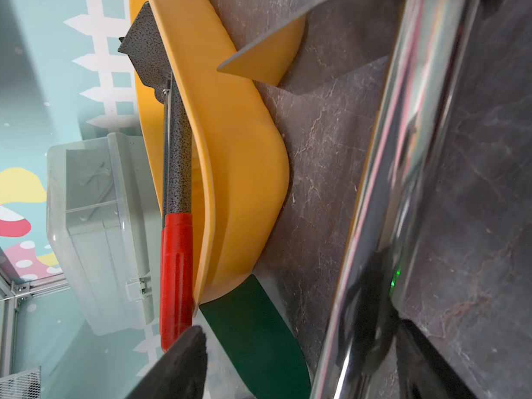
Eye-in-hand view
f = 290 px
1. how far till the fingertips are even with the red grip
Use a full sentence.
The forward offset of the red grip from the gripper's fingertips along the approach axis is 0.155 m.
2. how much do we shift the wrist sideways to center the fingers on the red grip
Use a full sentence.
Measured left/right from the fingertips, the red grip sits 0.113 m to the left.
